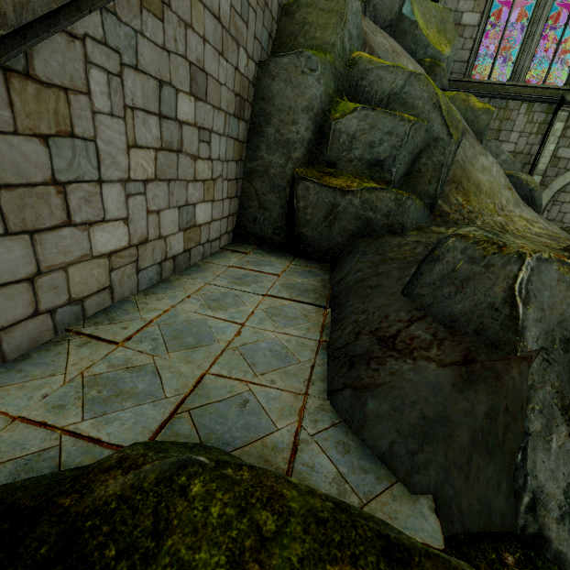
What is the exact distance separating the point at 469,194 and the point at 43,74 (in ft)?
25.2

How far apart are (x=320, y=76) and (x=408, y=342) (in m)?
5.27

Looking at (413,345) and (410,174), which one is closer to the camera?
(413,345)

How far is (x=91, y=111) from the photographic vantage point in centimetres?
240

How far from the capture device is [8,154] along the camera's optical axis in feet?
6.21

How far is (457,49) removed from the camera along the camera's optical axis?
12.6 meters

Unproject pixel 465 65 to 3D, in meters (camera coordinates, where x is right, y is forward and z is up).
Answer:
(7.84, 12.70, 9.50)

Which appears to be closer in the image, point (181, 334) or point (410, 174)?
point (181, 334)

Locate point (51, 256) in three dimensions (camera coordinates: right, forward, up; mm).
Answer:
(-1830, 2310, 227)

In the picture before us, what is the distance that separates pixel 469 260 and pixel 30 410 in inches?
130

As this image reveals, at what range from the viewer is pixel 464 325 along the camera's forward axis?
2.21 meters

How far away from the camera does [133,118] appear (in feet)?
9.33

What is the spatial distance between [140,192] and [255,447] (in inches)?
109

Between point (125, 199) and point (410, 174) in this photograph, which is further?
point (410, 174)

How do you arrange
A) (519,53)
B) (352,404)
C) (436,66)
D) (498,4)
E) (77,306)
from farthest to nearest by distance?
(498,4) → (519,53) → (436,66) → (77,306) → (352,404)

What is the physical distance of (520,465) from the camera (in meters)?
1.68

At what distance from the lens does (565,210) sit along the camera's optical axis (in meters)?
13.6

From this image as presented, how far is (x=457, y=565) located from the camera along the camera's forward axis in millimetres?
712

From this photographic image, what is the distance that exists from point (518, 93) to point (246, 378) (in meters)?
16.6

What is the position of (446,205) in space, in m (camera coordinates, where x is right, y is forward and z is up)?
(3.59, 6.50, 1.76)

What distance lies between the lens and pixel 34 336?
7.57ft

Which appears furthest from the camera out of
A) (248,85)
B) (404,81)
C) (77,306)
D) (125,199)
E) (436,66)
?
(436,66)

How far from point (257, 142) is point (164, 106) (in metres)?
2.68
